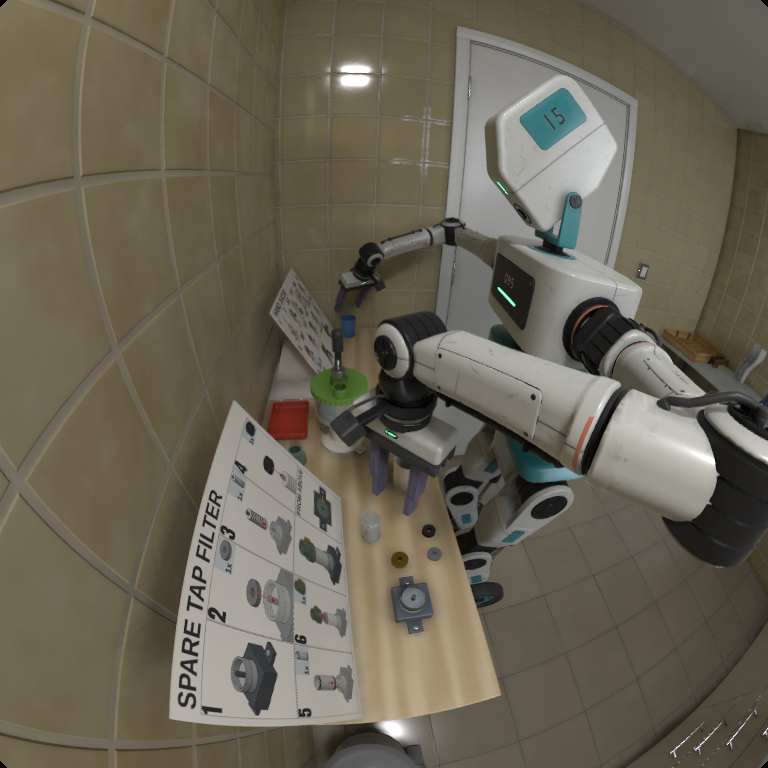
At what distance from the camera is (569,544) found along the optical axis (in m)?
1.31

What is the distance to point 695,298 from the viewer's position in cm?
139.2

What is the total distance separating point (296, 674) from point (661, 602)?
5.919ft

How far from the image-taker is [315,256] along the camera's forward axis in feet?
3.56

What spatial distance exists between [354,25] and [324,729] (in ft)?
7.87

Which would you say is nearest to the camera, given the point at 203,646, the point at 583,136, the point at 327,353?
the point at 203,646

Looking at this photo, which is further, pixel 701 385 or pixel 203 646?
pixel 701 385

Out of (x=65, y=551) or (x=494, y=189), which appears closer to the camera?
(x=65, y=551)

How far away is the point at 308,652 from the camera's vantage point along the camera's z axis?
0.30 metres

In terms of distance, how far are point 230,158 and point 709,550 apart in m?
0.82

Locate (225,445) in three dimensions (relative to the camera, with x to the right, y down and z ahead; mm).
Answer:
(-209, 81, 387)

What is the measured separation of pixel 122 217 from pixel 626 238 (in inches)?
70.36

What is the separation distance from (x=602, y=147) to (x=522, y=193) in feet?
0.65

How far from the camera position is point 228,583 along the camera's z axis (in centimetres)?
27.1

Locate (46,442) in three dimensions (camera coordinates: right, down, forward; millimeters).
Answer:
(-235, 41, 135)

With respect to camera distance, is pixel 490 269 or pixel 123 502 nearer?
pixel 123 502

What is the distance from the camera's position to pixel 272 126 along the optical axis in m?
0.77

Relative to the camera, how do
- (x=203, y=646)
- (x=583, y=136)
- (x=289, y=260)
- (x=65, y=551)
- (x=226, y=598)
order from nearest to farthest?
(x=65, y=551) < (x=203, y=646) < (x=226, y=598) < (x=583, y=136) < (x=289, y=260)

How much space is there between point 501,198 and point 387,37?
74.1 centimetres

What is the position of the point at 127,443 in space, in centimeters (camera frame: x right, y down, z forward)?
(-24.7, 5.7, 24.1)

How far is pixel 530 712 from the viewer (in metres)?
0.67

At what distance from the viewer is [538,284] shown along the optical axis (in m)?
0.46

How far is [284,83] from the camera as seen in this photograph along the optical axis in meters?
0.70
